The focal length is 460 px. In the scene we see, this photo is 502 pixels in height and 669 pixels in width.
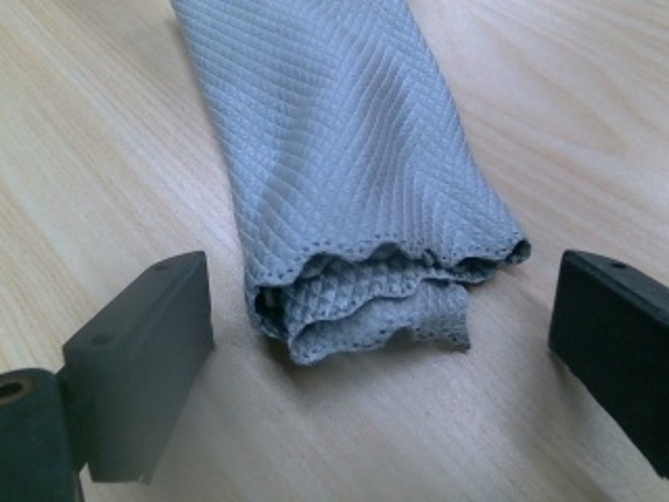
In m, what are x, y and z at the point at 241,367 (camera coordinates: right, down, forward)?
(-0.021, 0.026, 0.104)

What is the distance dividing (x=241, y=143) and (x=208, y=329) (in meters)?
0.052

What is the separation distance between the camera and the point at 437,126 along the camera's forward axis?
12.7 centimetres

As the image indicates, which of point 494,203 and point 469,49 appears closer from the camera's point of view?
point 494,203

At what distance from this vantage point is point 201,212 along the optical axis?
0.408ft

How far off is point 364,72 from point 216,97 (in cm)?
4.5

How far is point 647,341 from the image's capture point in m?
0.067

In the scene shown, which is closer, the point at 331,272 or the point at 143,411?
the point at 143,411

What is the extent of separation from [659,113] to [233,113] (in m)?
0.129

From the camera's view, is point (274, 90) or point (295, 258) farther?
point (274, 90)

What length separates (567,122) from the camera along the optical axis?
136mm

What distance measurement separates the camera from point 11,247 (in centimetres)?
12.0

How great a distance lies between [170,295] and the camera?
0.074 metres

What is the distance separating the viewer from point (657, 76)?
0.145 meters

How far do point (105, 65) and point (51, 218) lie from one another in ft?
0.203

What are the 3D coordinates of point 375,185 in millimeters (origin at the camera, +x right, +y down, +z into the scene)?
(9, -14, 99)

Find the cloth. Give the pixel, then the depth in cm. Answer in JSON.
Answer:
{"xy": [358, 178], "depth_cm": 9.8}

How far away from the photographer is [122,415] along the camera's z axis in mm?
61
